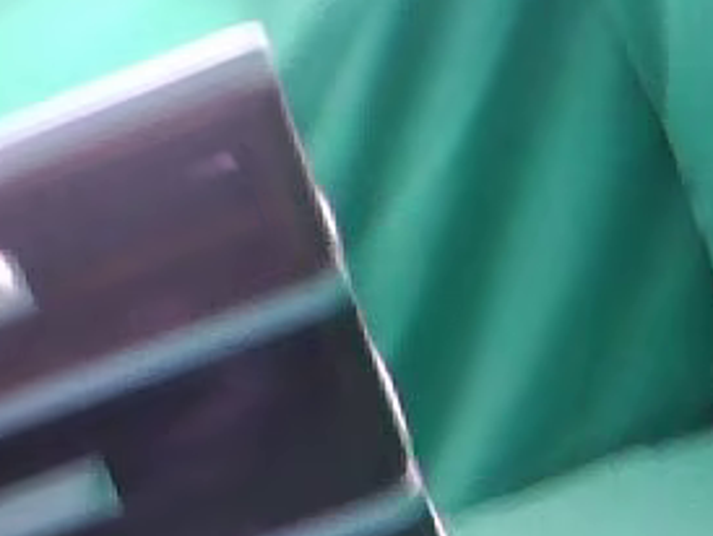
Q: how far away is point (196, 417) from the camera in this shot
1: 28.6 centimetres 2: 51.0 centimetres
A: 2
Q: distance from camera to point (331, 422)?
1: 51.6 centimetres 2: 108.9 centimetres 3: 229.8 centimetres 4: 485.2 centimetres
A: 1
Q: Estimate depth: point (3, 441).
1: 88.1 centimetres 2: 153.7 centimetres 3: 50.5 centimetres 4: 268.1 centimetres
A: 3
